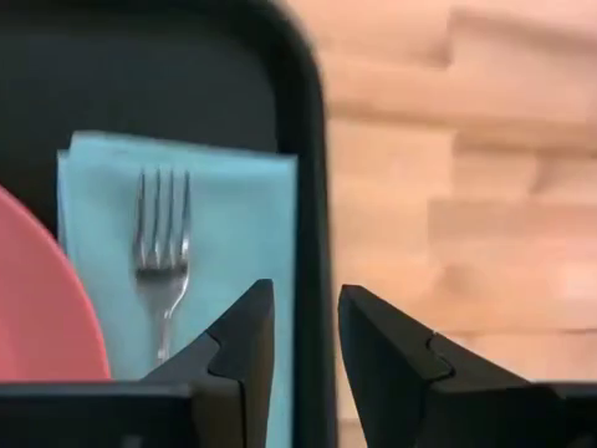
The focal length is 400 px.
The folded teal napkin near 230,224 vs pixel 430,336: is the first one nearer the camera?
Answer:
no
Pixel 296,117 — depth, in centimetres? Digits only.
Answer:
22.8
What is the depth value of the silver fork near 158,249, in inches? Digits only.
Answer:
7.8
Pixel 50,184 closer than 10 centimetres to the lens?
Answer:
no
